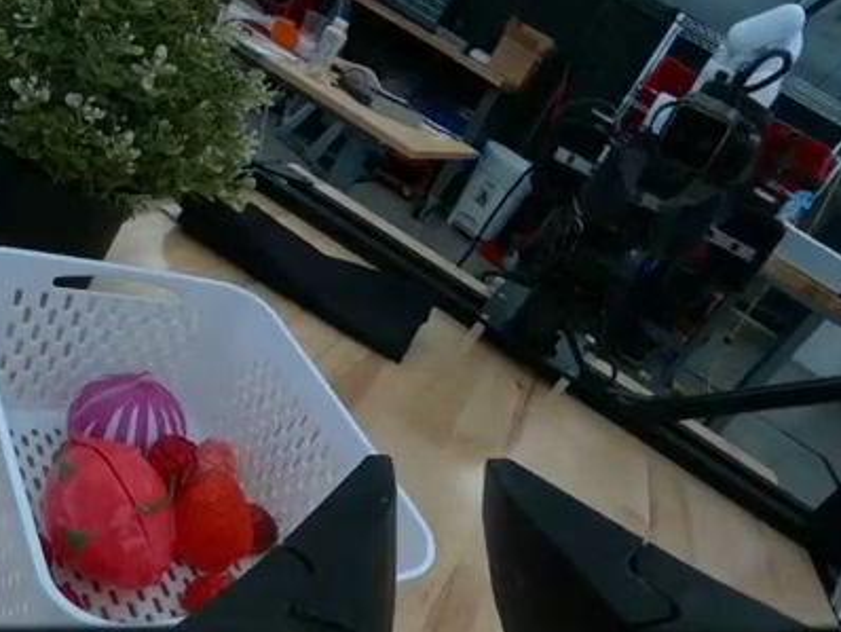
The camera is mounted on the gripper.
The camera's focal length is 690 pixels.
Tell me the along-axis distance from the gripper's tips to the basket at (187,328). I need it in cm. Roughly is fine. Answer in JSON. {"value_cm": 25}
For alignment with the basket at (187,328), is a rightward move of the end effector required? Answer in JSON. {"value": false}
